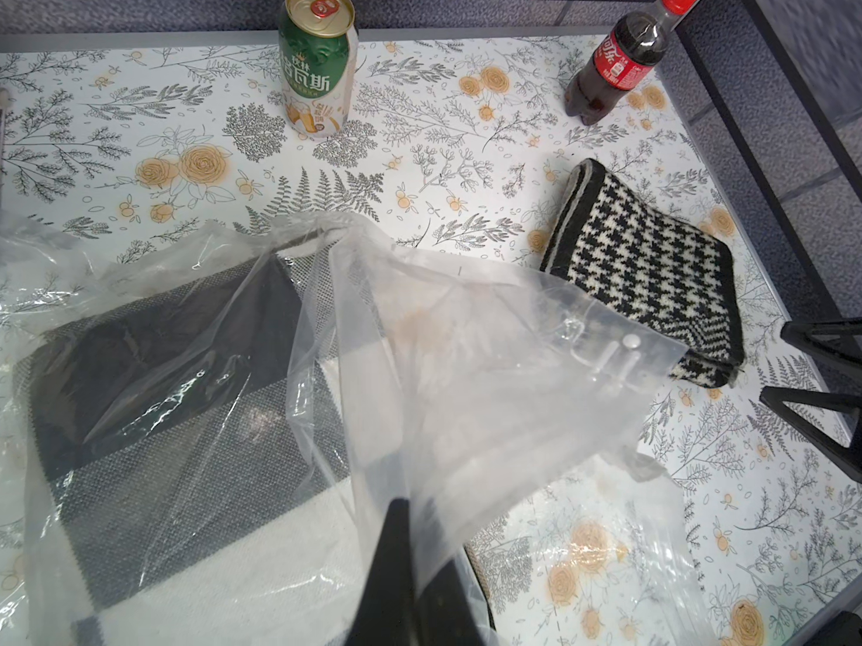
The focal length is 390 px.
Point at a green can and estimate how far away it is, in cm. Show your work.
Location: (315, 21)
Edges: (280, 58), (355, 58)
Size in the image = 355 - 280 = 75 px
Physical size ≈ 6.1 cm
Distance from the camera = focal length × physical size / size in the image = 390 × 6.1 / 75 = 31.7 cm
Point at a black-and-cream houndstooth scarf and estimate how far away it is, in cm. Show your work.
Location: (658, 270)
Edges: (558, 219), (742, 338)
Size in the image = √((742 - 558)² + (338 - 219)²) = 219 px
Physical size ≈ 24.6 cm
Distance from the camera = focal length × physical size / size in the image = 390 × 24.6 / 219 = 43.8 cm
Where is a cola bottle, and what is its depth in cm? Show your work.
Location: (631, 48)
Edges: (610, 31), (652, 65)
Size in the image = √((652 - 610)² + (65 - 31)²) = 54 px
Physical size ≈ 5.7 cm
Distance from the camera = focal length × physical size / size in the image = 390 × 5.7 / 54 = 41.2 cm
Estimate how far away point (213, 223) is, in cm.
35.3
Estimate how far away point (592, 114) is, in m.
0.501
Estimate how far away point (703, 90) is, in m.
0.626
